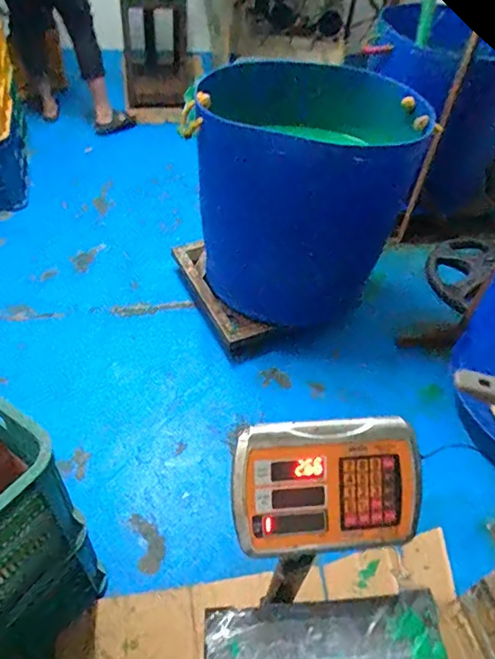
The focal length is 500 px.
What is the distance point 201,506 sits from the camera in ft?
4.23

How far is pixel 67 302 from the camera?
173.8 centimetres

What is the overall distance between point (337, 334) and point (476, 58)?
38.94 inches

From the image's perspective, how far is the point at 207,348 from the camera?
5.285 feet

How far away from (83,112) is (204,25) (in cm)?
75.9

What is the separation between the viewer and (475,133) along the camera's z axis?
5.891 feet

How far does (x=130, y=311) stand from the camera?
5.695ft

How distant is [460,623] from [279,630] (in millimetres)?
497

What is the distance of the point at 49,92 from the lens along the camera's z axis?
8.144 ft

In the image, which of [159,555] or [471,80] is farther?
[471,80]

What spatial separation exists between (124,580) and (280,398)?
2.160 ft

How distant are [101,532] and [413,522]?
838 mm

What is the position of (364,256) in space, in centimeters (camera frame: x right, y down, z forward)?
(35.7, -22.3, 152.6)

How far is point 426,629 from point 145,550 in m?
0.74

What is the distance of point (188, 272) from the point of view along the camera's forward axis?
1.75 metres

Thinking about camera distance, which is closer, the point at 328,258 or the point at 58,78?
the point at 328,258

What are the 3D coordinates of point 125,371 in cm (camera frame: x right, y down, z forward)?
(-39.2, 13.4, 160.3)

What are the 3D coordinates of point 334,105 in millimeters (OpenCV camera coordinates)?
(284, -732, 1634)

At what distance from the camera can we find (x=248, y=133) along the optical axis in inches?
51.21

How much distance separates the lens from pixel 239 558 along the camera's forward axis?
1.21m

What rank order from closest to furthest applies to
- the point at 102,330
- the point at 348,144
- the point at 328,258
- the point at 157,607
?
the point at 157,607 < the point at 348,144 < the point at 328,258 < the point at 102,330

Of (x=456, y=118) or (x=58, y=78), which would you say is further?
(x=58, y=78)

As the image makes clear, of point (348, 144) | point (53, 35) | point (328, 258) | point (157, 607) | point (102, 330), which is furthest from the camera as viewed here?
point (53, 35)
